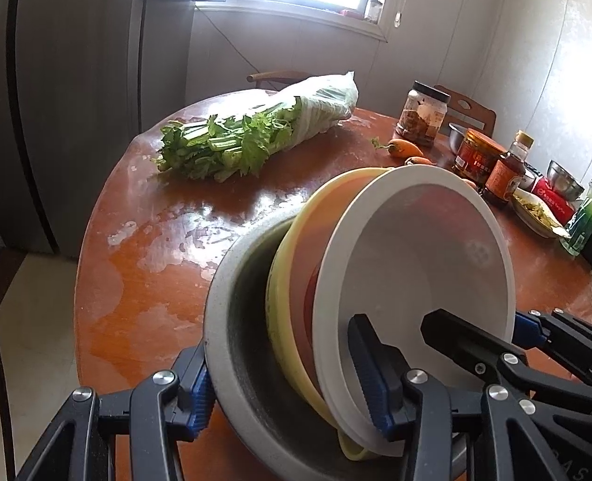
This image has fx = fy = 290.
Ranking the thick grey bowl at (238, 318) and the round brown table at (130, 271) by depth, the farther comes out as the round brown table.
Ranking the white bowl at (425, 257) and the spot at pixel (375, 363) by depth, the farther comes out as the white bowl at (425, 257).
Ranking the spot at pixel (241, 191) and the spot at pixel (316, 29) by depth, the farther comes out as the spot at pixel (316, 29).
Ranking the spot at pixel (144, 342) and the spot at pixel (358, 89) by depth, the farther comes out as the spot at pixel (358, 89).
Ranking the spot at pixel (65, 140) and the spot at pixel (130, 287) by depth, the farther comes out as the spot at pixel (65, 140).
